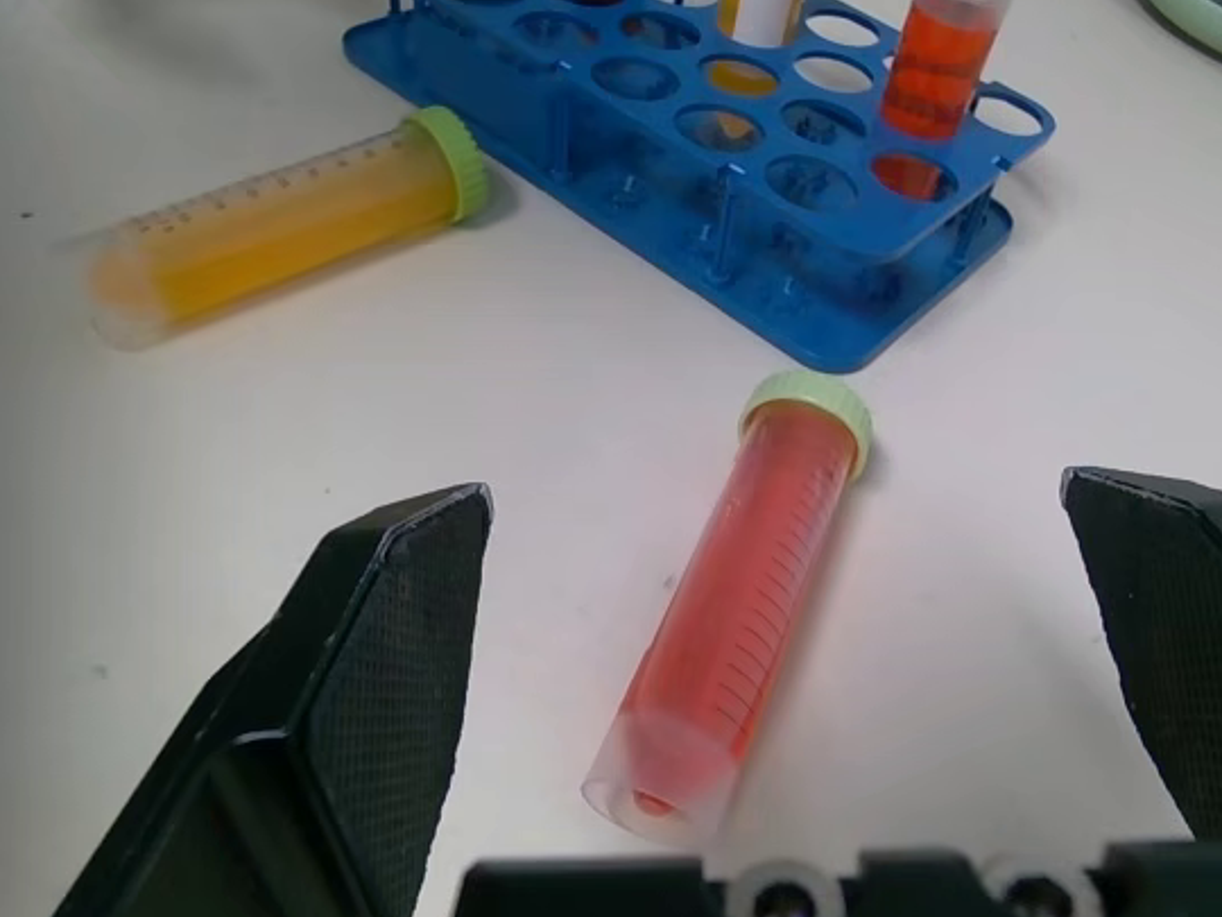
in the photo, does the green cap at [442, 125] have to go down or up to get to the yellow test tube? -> Down.
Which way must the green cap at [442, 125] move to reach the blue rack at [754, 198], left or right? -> Right.
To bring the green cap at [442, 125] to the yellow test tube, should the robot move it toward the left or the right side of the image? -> Left.
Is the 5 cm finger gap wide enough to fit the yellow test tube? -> Yes.
